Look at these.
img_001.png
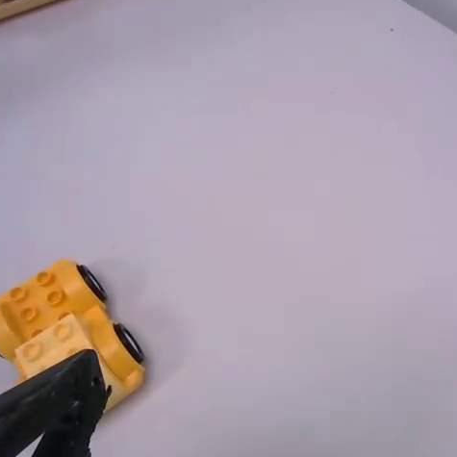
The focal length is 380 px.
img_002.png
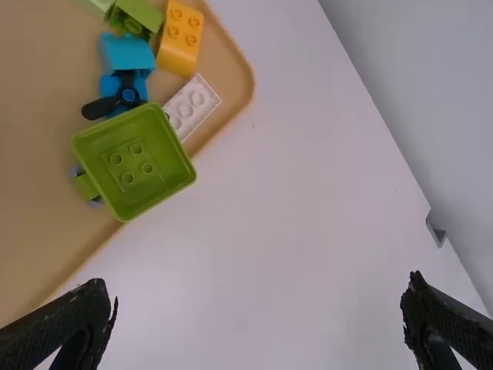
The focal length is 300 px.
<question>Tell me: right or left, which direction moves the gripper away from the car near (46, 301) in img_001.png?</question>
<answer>right</answer>
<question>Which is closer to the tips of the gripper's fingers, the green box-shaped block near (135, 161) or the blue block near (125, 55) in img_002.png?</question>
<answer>the green box-shaped block</answer>
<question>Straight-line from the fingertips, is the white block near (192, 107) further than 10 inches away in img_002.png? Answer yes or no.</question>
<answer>no</answer>
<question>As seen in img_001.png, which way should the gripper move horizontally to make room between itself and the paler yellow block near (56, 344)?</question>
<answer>right</answer>
